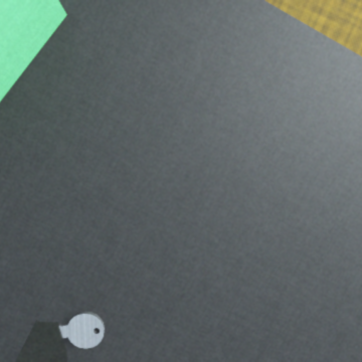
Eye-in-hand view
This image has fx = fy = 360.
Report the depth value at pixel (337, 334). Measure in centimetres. About 24.1 centimetres
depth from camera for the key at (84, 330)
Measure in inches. About 8.6 inches
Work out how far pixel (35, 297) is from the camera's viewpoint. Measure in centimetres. About 21.4 centimetres
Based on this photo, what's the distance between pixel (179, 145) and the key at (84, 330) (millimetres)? About 127 millimetres
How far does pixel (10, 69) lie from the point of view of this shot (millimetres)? About 180 millimetres
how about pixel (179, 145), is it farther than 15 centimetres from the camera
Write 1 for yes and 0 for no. 1
